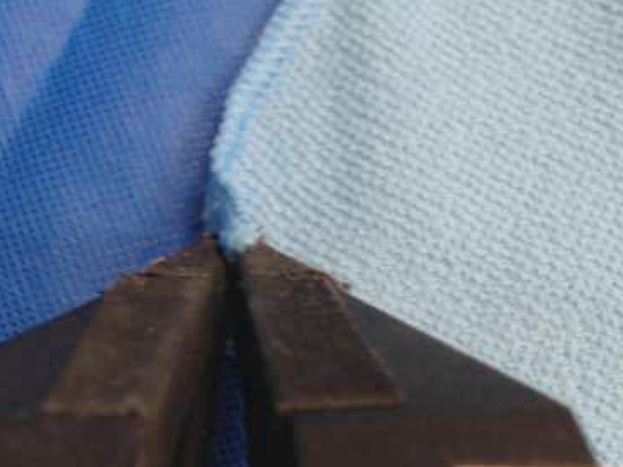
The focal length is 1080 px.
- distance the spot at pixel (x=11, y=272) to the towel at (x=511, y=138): 8.1 centimetres.
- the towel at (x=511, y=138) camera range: 17.6 centimetres.
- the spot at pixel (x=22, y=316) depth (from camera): 16.0 centimetres.
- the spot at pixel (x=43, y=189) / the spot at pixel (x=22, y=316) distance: 2.0 centimetres.
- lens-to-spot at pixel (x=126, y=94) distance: 16.1 centimetres.
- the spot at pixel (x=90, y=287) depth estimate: 16.1 centimetres.
